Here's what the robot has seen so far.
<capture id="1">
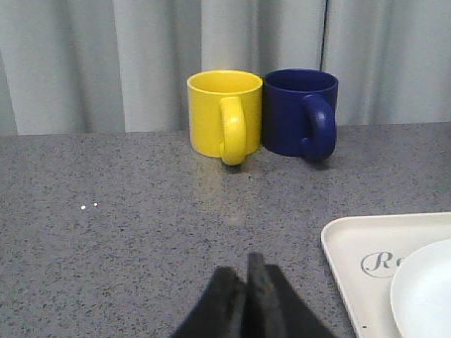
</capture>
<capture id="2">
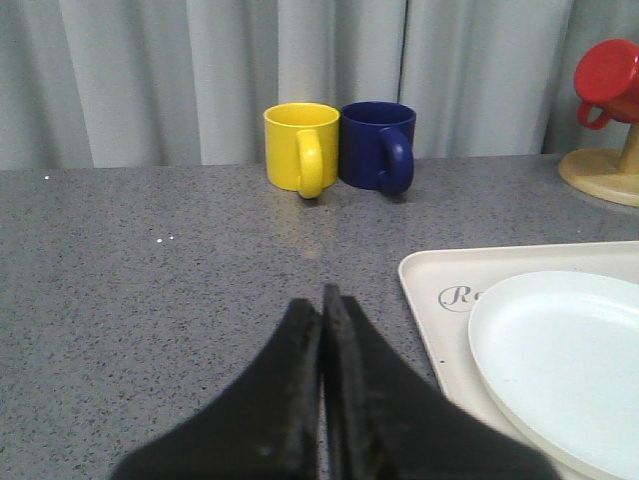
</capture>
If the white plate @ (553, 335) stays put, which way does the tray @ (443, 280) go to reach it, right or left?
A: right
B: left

A: right

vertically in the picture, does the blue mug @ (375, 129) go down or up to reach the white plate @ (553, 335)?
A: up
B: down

B: down

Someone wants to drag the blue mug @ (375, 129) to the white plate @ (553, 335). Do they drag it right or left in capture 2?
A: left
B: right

B: right

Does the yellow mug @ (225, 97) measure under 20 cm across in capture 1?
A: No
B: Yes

B: Yes

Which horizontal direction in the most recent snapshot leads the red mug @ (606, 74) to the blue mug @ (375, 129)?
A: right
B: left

B: left

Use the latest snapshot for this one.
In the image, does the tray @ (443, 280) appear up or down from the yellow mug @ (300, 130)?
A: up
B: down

B: down

